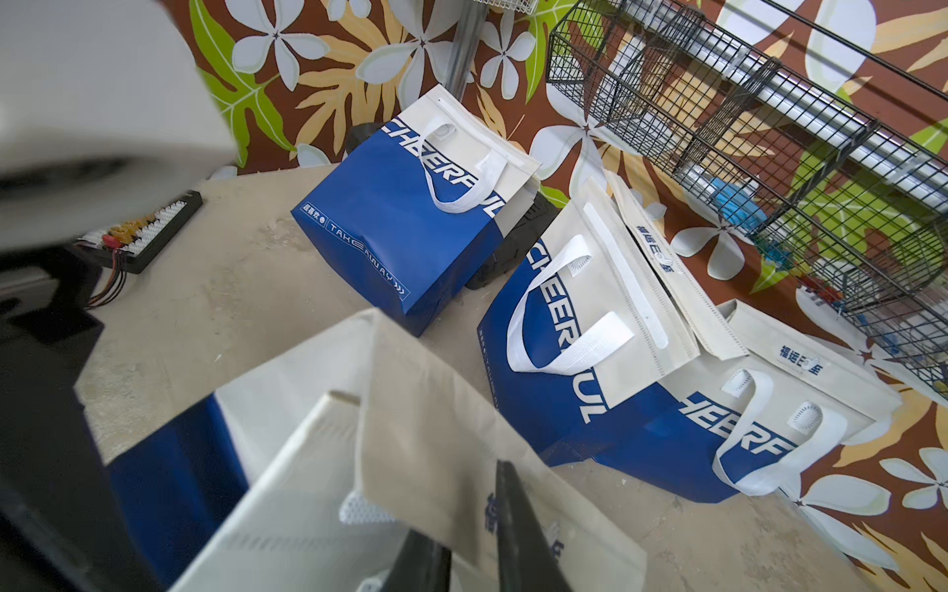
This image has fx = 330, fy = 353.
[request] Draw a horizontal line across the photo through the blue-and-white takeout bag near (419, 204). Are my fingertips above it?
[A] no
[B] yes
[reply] A
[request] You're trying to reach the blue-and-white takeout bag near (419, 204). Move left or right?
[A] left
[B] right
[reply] A
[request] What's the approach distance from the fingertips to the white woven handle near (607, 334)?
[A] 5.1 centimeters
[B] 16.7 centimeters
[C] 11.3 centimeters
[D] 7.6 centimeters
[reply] B
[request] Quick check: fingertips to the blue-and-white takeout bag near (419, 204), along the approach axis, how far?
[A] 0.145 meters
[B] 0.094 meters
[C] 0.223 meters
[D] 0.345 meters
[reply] D
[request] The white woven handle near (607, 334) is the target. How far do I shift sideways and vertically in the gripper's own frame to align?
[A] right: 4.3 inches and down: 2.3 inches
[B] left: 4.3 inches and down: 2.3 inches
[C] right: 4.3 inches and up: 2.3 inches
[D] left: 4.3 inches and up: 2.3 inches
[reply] A
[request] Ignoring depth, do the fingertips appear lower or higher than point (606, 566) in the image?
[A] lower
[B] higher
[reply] B
